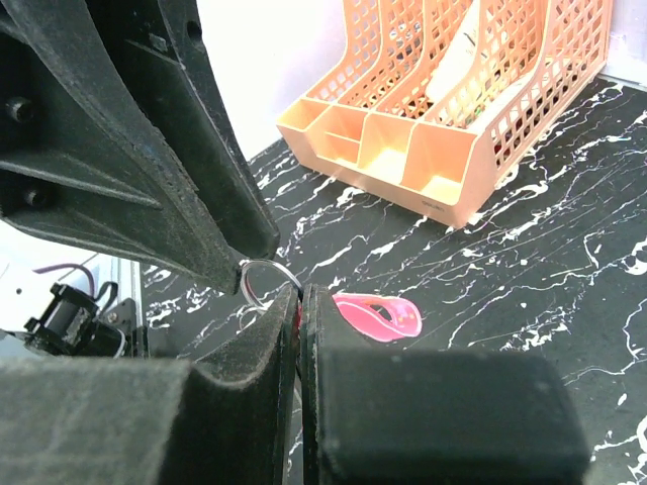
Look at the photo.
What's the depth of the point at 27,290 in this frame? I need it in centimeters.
approximately 44.9 cm
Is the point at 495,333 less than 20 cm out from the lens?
no
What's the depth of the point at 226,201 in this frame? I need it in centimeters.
approximately 14.4 cm
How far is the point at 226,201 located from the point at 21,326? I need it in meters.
approximately 0.442 m
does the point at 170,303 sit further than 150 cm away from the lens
no
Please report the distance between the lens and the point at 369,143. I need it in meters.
approximately 0.532 m
